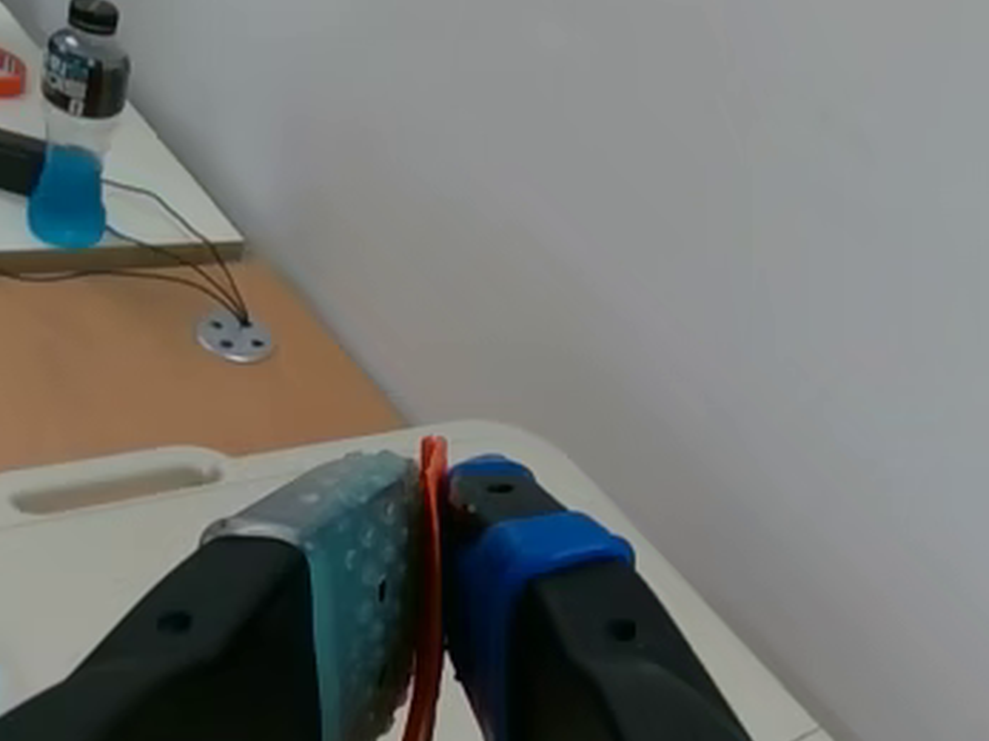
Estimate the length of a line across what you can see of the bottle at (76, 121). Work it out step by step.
Physical size ≈ 5.9 cm
Endpoints: (45, 117), (116, 127)
Apparent size = √((116 − 45)² + (127 − 117)²) = 72 px
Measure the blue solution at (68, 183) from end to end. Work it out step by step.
Physical size ≈ 9.0 cm
Endpoints: (68, 146), (68, 246)
Apparent size = 246 − 146 = 100 px
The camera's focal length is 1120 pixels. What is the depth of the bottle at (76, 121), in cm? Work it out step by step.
Depth = focal length × physical size ÷ apparent size = 1120 × 5.9 ÷ 72 = 91.8 cm
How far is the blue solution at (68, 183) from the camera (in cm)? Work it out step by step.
Depth = focal length × physical size ÷ apparent size = 1120 × 9.0 ÷ 100 = 100.8 cm
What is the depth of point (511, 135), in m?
0.861
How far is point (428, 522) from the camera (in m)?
0.126
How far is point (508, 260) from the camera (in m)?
0.891
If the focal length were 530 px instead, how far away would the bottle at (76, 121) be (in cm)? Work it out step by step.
Depth = focal length × physical size ÷ apparent size = 530 × 5.9 ÷ 72 = 43.4 cm
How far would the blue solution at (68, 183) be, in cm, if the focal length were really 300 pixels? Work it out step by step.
Depth = focal length × physical size ÷ apparent size = 300 × 9.0 ÷ 100 = 27.0 cm
